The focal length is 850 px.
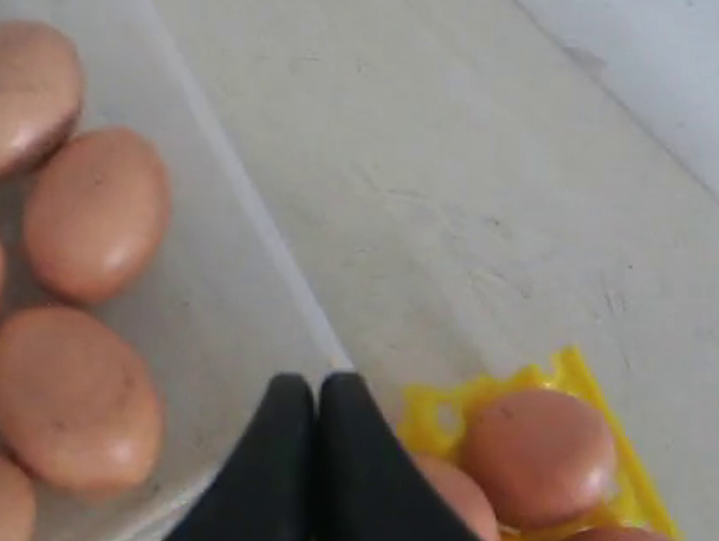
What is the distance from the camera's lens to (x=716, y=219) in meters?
0.449

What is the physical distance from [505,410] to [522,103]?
0.185 m

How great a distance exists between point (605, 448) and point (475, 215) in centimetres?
13.2

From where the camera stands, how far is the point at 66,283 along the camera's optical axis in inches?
10.00

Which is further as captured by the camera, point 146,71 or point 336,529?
point 146,71

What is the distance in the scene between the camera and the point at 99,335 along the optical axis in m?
0.250

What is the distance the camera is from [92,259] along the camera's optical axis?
25.4 cm

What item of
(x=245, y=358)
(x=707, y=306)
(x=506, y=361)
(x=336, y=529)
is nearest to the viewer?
(x=336, y=529)

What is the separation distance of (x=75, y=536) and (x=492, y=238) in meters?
0.208

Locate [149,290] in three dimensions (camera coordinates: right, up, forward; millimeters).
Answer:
(-74, -7, 298)

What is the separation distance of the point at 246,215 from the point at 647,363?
195 millimetres

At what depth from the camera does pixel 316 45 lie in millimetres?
371

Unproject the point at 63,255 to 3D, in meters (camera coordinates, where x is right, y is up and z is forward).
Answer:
(-0.088, 0.004, 0.252)

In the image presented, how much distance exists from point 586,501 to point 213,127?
189 mm

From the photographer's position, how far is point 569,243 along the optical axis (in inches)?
15.66

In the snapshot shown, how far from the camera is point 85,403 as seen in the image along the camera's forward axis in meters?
0.236

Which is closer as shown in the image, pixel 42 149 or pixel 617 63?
pixel 42 149

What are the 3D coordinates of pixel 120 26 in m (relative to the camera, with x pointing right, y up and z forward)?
(-0.095, 0.096, 0.329)

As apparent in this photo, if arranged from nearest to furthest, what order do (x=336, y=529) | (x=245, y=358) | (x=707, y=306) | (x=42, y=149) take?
(x=336, y=529) → (x=42, y=149) → (x=245, y=358) → (x=707, y=306)

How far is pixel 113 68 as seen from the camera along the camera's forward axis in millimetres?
322

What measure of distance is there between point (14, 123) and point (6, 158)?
0.011 m

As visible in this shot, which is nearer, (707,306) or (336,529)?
(336,529)

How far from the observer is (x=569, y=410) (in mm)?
278
